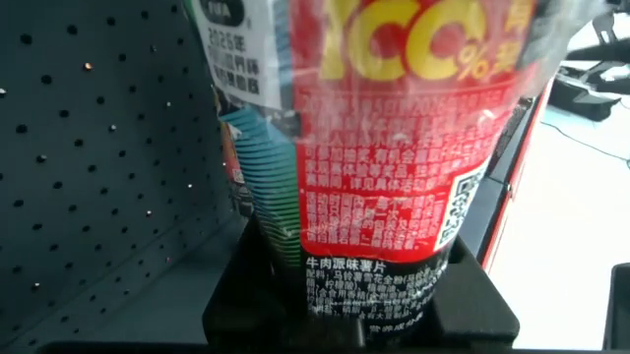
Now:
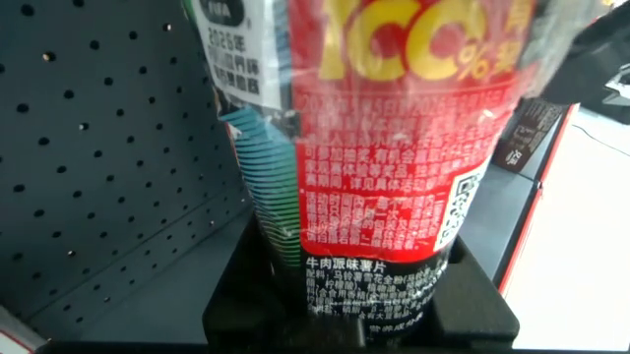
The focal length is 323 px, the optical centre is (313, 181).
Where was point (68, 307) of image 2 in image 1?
[65, 318]
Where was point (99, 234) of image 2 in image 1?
[94, 246]
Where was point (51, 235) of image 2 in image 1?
[48, 248]
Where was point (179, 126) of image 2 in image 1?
[168, 140]
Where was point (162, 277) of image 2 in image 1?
[156, 286]
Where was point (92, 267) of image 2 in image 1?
[87, 279]
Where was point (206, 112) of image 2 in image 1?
[193, 124]
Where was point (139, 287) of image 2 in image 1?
[133, 297]
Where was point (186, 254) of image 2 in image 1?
[178, 262]
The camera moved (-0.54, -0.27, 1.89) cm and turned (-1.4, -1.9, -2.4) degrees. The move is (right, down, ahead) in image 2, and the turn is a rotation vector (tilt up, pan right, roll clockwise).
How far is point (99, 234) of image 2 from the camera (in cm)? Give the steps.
Match in image 1: (94, 246)
Lens distortion: small
Corrected for the turn = (94, 246) rotated by (1.4, 1.9, 2.4) degrees = (108, 228)
Parallax in x = 108 - 99 = 9 px, too small to triangulate
Depth by eye ≈ 27.1 cm
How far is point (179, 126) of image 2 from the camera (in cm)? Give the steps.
Match in image 1: (168, 140)
Lens distortion: small
Corrected for the turn = (168, 140) rotated by (1.4, 1.9, 2.4) degrees = (182, 127)
Parallax in x = 182 - 179 = 3 px, too small to triangulate
Depth by eye ≈ 29.0 cm
